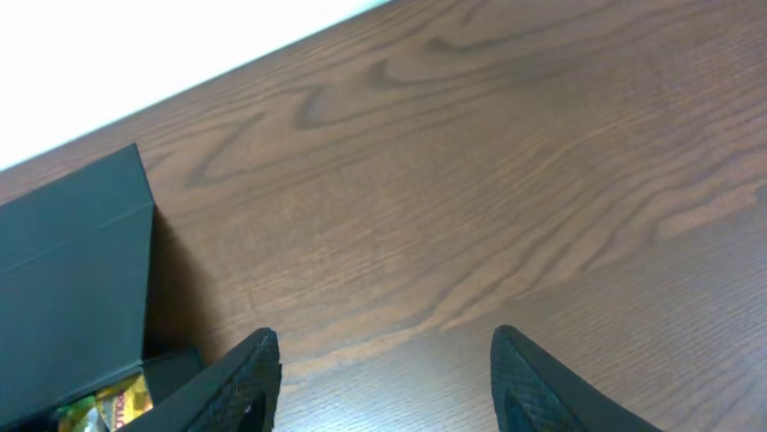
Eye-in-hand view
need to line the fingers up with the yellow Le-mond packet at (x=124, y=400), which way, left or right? left
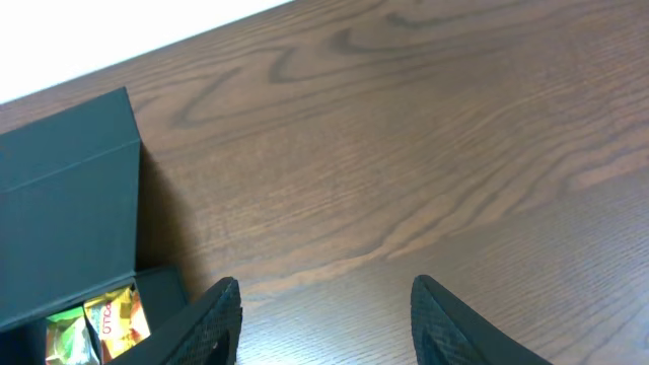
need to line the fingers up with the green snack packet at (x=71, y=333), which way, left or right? left
